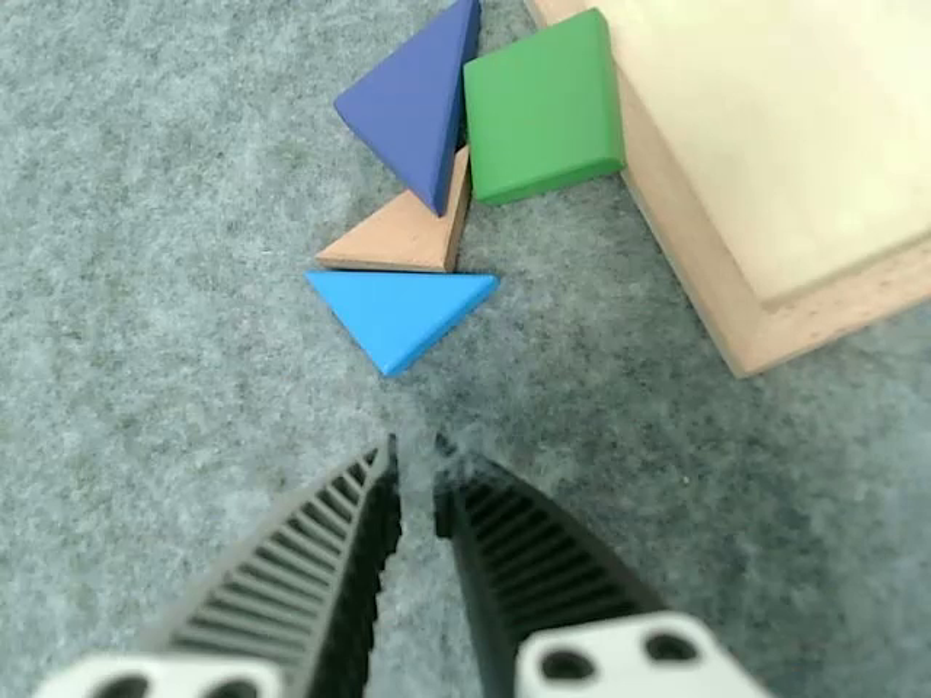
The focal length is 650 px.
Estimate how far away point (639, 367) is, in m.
0.149
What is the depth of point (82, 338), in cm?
18.9
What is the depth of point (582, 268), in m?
0.157
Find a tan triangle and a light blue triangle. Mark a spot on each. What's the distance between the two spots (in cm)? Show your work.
Tan triangle: pixel (408, 239), depth ≈ 16.1 cm
Light blue triangle: pixel (402, 309), depth ≈ 15.7 cm
Gap across the image ≈ 1.7 cm
Depth gap = 16.1 − 15.7 = 0.4 cm
Straight-line distance = √(gap across the image² + depth gap²) = √(1.7² + 0.4²) = 1.7 cm
